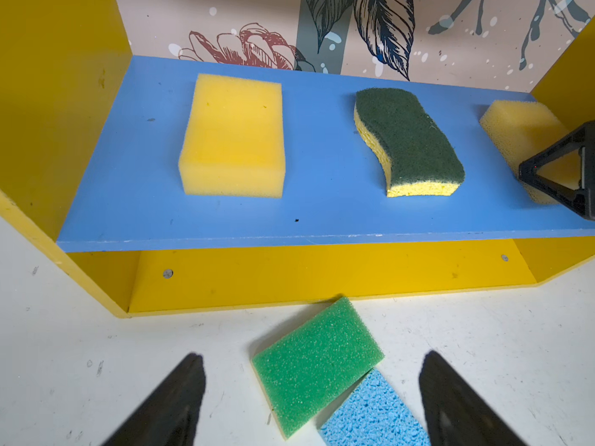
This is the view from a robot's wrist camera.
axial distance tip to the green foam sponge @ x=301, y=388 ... 0.099 m
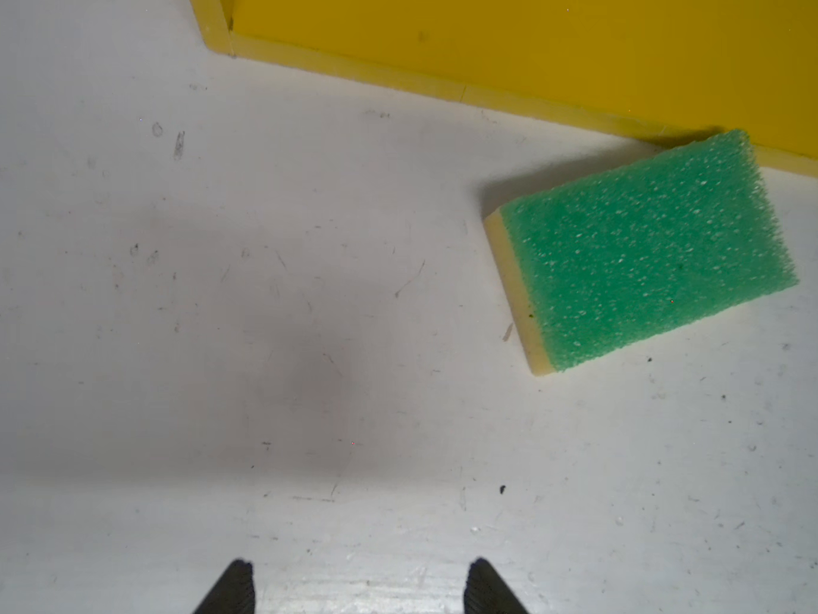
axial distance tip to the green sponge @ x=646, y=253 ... 0.100 m
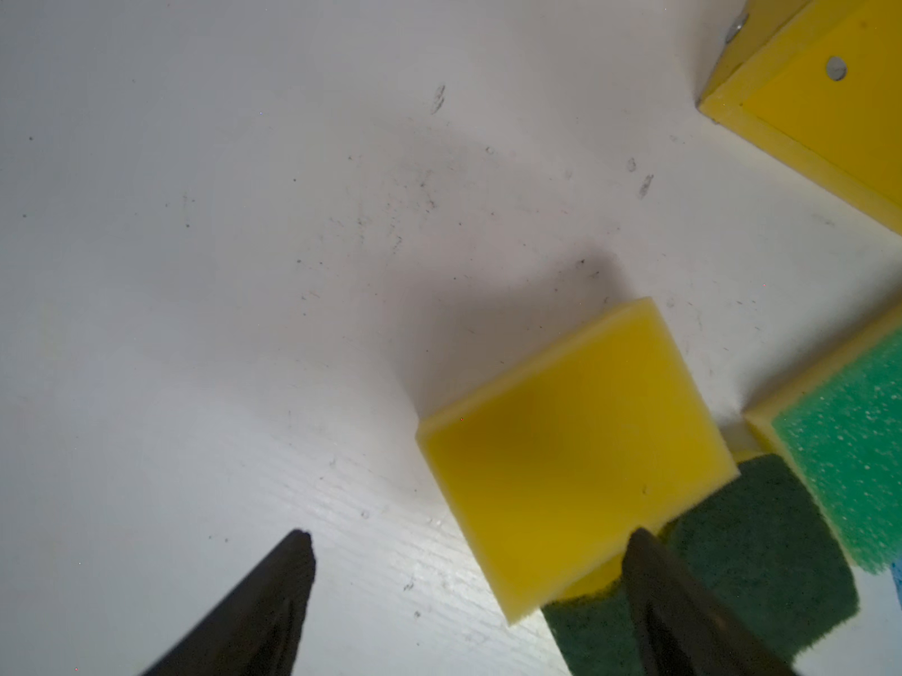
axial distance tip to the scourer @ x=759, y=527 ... 0.036 m
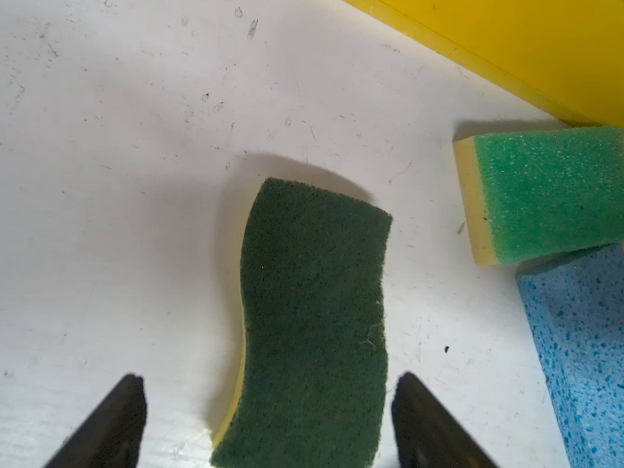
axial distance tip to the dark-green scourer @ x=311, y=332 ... 0.052 m
